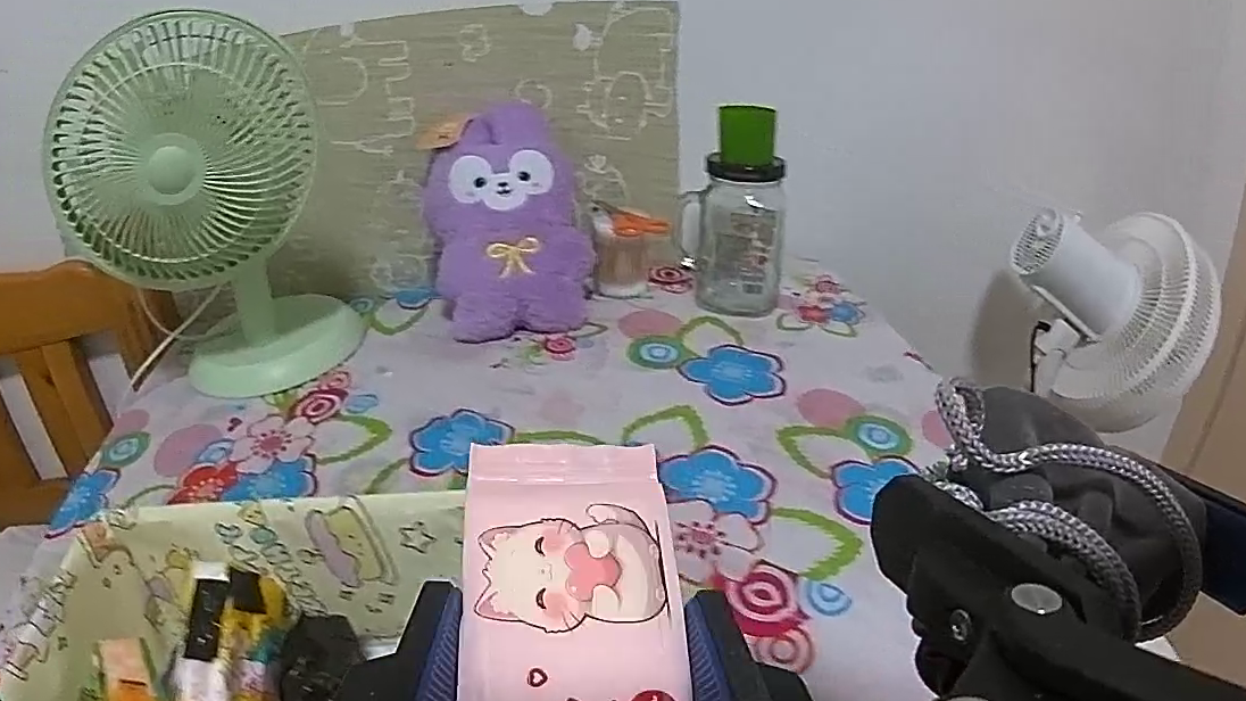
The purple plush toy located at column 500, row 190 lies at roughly 58 cm from the camera.
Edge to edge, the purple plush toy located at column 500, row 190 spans 13 cm.
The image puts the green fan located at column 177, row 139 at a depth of 39 cm.
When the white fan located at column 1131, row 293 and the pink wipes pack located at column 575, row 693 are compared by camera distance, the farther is the white fan.
